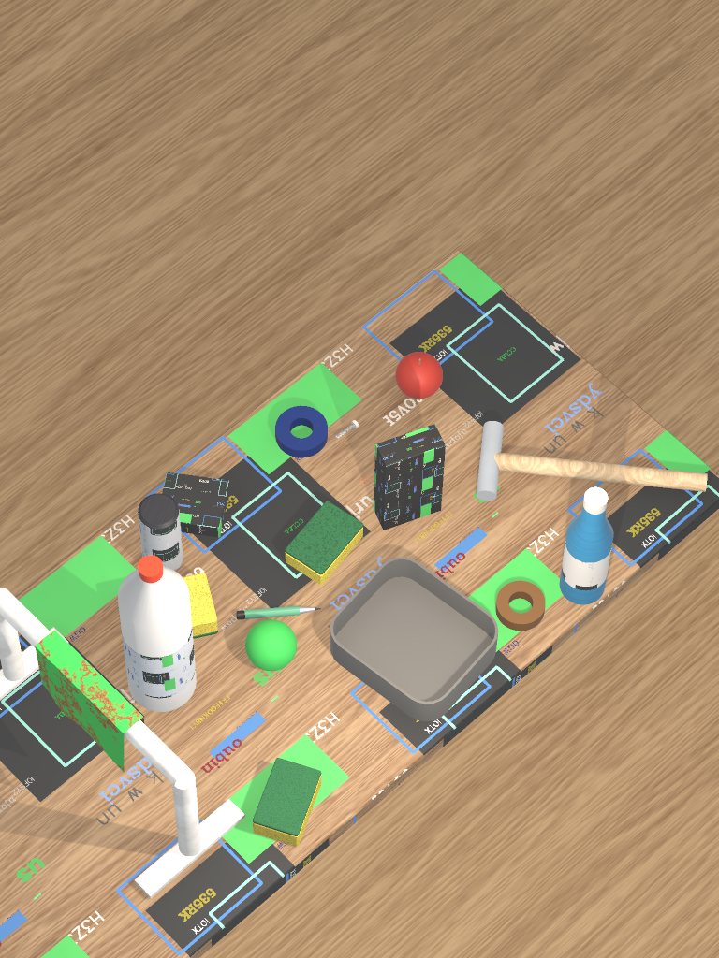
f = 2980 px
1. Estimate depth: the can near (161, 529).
3.83 meters.
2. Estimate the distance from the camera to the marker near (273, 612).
3.90 meters.
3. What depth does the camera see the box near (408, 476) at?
3.88 meters.
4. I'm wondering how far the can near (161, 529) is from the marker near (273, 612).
0.19 meters.
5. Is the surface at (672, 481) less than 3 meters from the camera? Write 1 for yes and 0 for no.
0
